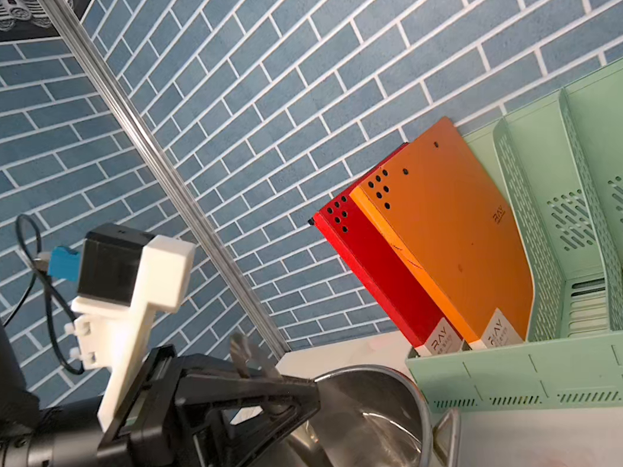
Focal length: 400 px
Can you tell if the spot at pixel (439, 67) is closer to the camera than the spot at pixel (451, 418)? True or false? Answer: false
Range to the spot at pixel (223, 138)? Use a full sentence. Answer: Looking through the camera, the spot at pixel (223, 138) is about 88.6 centimeters away.
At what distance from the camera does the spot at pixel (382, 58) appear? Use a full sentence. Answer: Seen from the camera, the spot at pixel (382, 58) lies at a depth of 64.2 centimeters.
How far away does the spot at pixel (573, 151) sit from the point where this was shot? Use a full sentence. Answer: From the lens, the spot at pixel (573, 151) is about 46.0 centimeters away.
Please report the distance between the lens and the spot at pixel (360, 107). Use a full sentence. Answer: Relative to the camera, the spot at pixel (360, 107) sits at a depth of 69.6 centimeters.
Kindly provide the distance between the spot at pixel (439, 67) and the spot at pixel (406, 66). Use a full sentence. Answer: Measured in 3D, the distance from the spot at pixel (439, 67) to the spot at pixel (406, 66) is 5.3 centimeters.
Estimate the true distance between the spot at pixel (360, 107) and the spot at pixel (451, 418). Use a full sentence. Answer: As the crow flies, the spot at pixel (360, 107) to the spot at pixel (451, 418) is 53.5 centimeters.
